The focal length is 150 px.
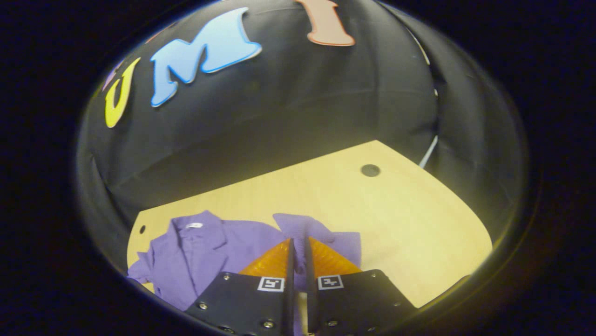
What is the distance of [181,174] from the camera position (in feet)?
1.330

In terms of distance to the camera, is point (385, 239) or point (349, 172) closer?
point (385, 239)

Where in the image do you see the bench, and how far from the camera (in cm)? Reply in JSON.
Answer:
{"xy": [372, 215], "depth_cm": 25.3}

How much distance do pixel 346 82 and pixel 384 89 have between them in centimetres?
14.7

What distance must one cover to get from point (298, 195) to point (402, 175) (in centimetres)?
27.0

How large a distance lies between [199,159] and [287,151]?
0.938 feet

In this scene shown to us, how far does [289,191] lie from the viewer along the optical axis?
375 mm

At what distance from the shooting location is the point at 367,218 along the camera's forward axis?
250 mm

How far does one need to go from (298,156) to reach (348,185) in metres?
0.202

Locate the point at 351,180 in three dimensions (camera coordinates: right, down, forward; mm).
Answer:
(131, 25, 351)

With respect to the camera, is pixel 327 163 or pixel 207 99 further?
pixel 327 163

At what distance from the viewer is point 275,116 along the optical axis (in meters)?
0.374

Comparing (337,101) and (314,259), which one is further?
(337,101)

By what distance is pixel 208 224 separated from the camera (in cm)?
29.2

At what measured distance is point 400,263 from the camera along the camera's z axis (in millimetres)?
151

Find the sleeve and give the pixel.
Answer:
[302,228]

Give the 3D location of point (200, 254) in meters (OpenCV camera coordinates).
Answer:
(-0.215, 0.204, 0.227)

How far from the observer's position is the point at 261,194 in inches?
15.26

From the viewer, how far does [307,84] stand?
334 mm
